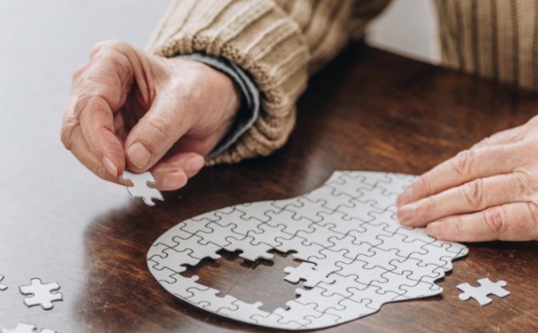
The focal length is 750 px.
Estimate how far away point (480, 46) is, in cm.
65.7
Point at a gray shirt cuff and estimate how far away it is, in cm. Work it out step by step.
Location: (246, 103)
Endpoints: (221, 57), (242, 134)
Size in pixels = sqrt((242 - 221)**2 + (134 - 57)**2) = 80 px
True size ~ 5.3 cm
Depth = focal length * true size / size in pixels = 750 * 5.3 / 80 = 49.7 cm
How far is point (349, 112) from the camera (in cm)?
57.3
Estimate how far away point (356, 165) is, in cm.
50.7
